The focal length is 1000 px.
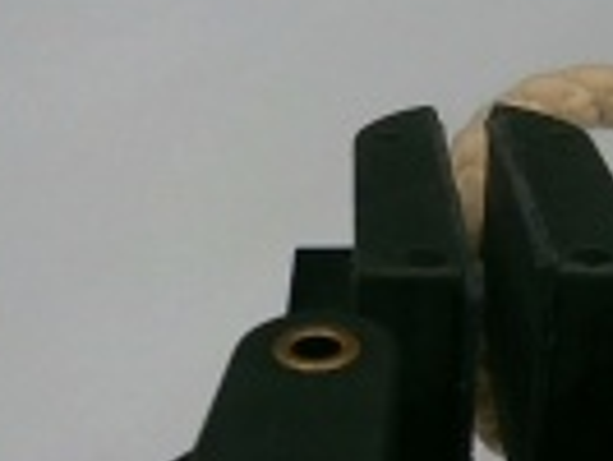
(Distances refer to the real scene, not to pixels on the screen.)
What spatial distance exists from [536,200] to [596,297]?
0.044ft

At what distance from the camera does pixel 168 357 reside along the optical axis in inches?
10.70

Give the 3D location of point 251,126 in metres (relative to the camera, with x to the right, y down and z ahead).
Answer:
(-0.018, -0.035, 0.338)

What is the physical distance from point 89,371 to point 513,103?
0.182 meters

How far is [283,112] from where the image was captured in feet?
1.128

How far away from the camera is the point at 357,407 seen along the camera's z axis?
6.9 cm

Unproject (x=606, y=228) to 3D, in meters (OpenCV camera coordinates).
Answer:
(0.026, 0.000, 0.086)

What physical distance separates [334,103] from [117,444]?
146mm

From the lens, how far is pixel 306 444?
2.56 inches

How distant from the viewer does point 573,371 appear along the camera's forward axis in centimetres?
8.2

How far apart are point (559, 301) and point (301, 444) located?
0.027m

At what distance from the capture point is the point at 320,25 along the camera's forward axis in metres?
0.379

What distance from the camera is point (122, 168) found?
32.3 centimetres

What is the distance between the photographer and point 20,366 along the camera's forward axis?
27.0 centimetres

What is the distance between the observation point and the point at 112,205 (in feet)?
1.025

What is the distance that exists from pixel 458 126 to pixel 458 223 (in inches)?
10.01

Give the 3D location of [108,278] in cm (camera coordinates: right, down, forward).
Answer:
(-5.6, 1.4, 29.2)
